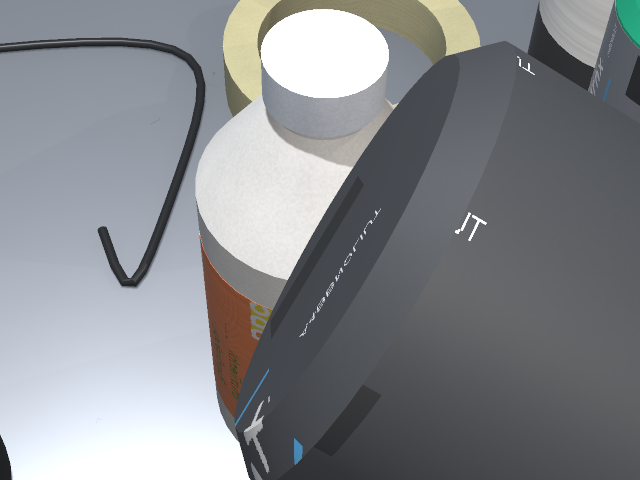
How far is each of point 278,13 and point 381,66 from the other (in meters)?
0.220

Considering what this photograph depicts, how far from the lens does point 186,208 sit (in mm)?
432

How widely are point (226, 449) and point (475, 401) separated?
0.764 ft

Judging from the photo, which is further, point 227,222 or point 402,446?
point 227,222

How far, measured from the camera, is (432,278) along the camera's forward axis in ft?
0.479

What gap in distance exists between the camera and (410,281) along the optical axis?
14.7cm

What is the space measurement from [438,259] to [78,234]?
297mm

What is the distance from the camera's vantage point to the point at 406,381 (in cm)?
14.8

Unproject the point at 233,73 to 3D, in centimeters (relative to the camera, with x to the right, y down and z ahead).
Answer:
(-3.4, -6.5, 44.3)

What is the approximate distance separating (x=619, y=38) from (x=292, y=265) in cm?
11.2

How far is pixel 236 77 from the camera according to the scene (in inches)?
17.39

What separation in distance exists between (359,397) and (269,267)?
13.5 cm

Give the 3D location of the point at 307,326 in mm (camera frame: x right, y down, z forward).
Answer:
(-2, 13, 173)

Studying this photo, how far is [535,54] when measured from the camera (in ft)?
1.492

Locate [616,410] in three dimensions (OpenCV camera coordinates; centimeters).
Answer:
(3.9, 2.3, 15.0)

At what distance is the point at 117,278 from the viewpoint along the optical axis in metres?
0.409

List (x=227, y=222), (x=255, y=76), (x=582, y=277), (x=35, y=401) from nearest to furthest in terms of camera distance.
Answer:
(x=582, y=277), (x=227, y=222), (x=35, y=401), (x=255, y=76)

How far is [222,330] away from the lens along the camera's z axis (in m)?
0.325

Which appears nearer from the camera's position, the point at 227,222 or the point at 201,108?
the point at 227,222

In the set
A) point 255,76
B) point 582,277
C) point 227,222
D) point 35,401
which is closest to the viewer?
point 582,277

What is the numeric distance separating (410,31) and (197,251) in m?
0.143

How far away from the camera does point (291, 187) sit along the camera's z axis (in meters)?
0.275

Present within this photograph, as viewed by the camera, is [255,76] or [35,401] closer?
[35,401]
